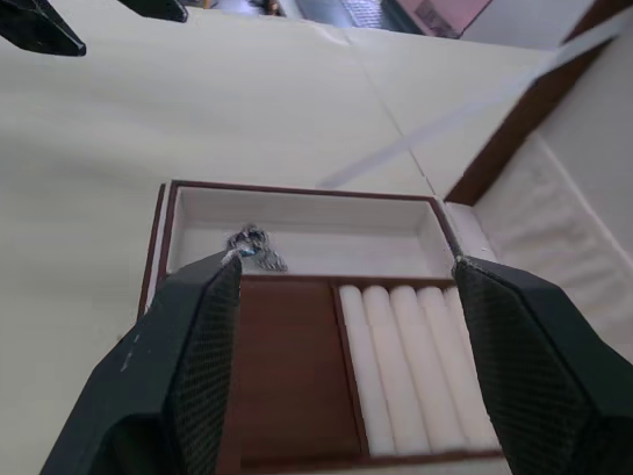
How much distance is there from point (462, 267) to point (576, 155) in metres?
0.16

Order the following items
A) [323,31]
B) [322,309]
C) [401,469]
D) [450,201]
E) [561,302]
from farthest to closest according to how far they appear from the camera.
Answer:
[323,31]
[450,201]
[322,309]
[401,469]
[561,302]

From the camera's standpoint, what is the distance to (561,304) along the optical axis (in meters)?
0.07

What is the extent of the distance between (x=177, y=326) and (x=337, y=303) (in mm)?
147

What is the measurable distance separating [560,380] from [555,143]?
209mm

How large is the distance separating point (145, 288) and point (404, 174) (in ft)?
0.86

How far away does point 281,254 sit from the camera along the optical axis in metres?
0.25

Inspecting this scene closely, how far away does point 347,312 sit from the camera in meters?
0.21

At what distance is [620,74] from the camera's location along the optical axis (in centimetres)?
20.9

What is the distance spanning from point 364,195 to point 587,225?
115mm

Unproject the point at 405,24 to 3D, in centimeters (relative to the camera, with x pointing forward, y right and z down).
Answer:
(111.7, 22.2, -52.8)

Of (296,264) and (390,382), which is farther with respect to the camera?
(296,264)

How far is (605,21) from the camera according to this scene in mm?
209

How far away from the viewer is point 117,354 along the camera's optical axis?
62mm

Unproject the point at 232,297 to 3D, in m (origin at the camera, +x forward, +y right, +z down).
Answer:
(0.093, -0.017, 0.012)

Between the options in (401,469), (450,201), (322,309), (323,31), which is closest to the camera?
(401,469)

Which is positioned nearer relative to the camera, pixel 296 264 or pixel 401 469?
pixel 401 469

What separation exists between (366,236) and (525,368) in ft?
0.68

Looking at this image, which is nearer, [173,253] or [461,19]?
[173,253]

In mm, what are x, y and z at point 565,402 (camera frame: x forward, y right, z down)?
(63, 34, 23)

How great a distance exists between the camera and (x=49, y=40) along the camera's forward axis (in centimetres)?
19.3

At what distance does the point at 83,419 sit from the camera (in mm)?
58

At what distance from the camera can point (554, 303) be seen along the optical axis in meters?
0.07
